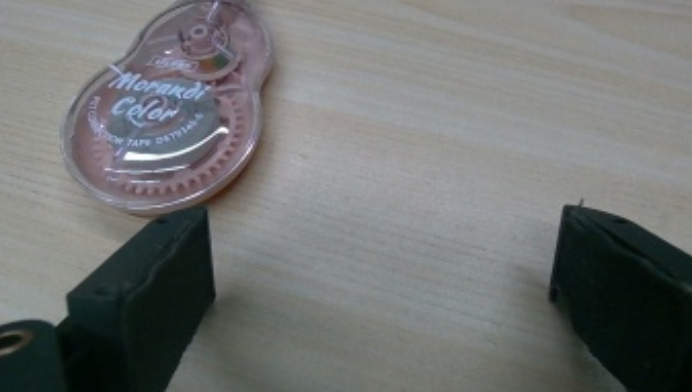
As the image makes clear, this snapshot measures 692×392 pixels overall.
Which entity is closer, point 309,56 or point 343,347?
point 343,347

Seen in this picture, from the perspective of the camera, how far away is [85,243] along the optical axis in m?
0.114

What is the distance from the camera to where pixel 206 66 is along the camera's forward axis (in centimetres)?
12.8

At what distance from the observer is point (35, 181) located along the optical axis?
0.404 ft

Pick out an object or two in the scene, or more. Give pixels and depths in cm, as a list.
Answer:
- dispenser (167, 107): 11.6 cm

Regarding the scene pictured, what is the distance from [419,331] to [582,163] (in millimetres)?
67

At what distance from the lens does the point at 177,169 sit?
113 millimetres

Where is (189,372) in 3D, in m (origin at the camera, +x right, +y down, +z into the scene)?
(-0.035, 0.039, 0.098)

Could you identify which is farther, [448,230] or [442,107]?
[442,107]

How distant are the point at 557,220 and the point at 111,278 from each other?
103mm

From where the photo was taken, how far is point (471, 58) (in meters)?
0.144

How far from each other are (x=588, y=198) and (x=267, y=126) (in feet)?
0.298

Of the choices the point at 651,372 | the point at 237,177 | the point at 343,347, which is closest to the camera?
the point at 651,372

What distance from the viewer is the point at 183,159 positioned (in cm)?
11.4

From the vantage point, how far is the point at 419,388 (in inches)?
3.77

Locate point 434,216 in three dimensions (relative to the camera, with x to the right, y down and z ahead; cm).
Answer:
(2.3, 0.5, 11.6)

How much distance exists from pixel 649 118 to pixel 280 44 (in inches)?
4.57

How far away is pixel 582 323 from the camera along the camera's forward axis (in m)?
0.082
